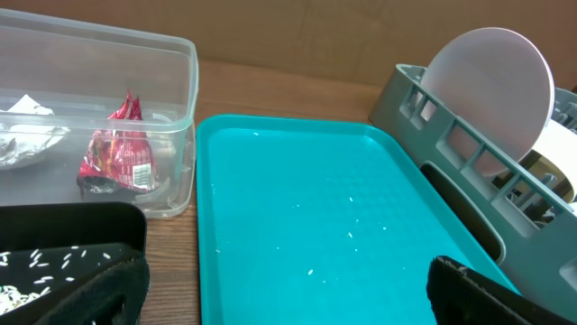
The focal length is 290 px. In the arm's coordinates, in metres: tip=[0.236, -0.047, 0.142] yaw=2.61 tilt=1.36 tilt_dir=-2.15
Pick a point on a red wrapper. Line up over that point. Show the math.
Red wrapper: at (117, 165)
Going straight down, the gripper lands: below the picture
Offset right in the picture ~ -0.120 m
Offset up in the picture ~ 0.130 m
Picture right, in the arm's axes = (cos(yaw), sin(yaw)) = (cos(2.61), sin(2.61)) = (-0.862, 0.507)
Picture up, in the arm's axes = (-sin(yaw), cos(yaw)) = (-0.507, -0.862)
Move = offset right * picture right + offset up * picture up = -0.120 * (-0.862, 0.507) + 0.130 * (-0.507, -0.862) = (0.038, -0.173) m
New position = tip + move = (0.236, -0.047) + (0.038, -0.173) = (0.274, -0.220) m
Length of the move = sqrt(0.038**2 + (-0.173)**2) = 0.177 m
Lined up already (within 0.02 m)? 0.177 >= 0.02, so no
